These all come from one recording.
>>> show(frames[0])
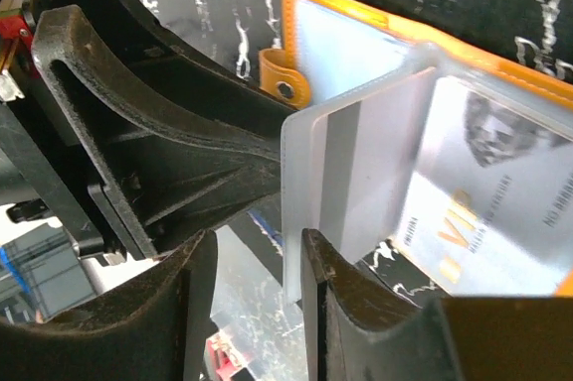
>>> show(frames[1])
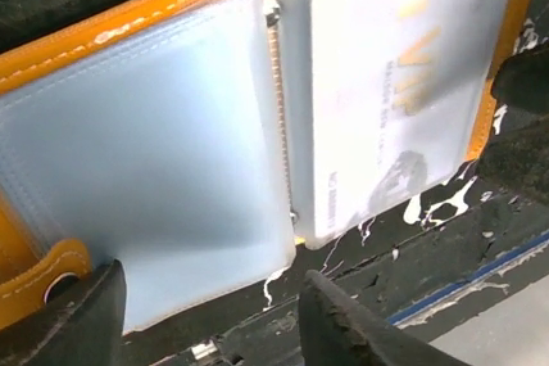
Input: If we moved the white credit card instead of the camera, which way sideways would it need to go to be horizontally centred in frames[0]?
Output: left
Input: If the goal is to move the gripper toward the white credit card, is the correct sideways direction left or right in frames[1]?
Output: right
